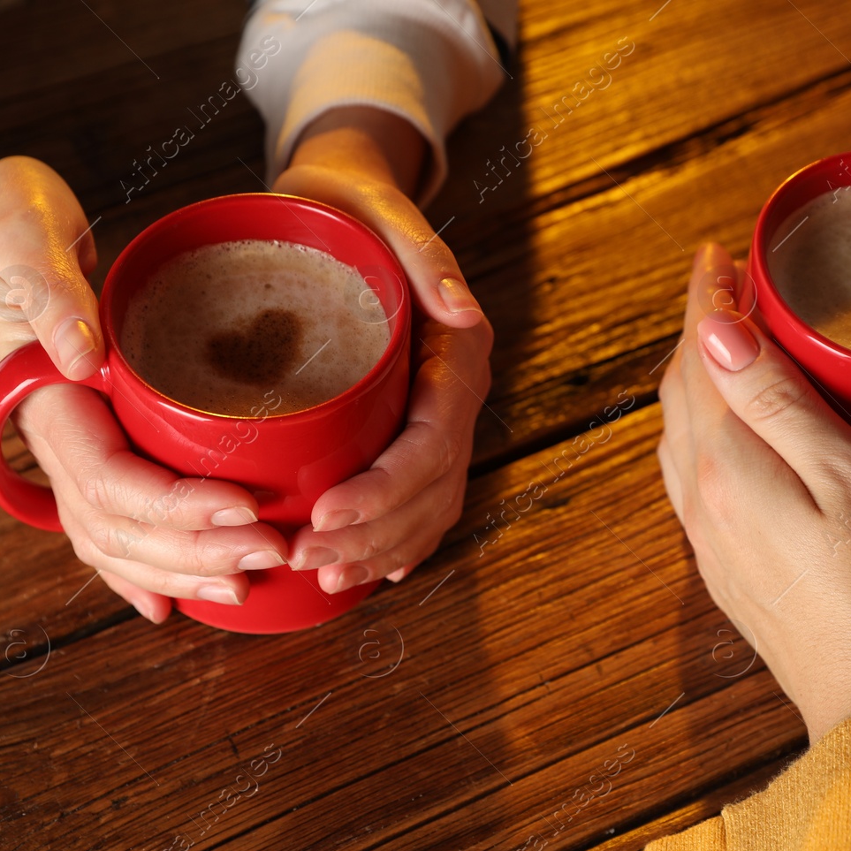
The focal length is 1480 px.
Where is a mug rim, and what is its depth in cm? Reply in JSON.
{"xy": [296, 208], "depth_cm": 41.6}
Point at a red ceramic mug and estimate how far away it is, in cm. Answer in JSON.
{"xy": [230, 440], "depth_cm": 37.9}
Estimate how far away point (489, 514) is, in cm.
49.1
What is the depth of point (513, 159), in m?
0.574
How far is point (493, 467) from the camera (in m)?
0.500
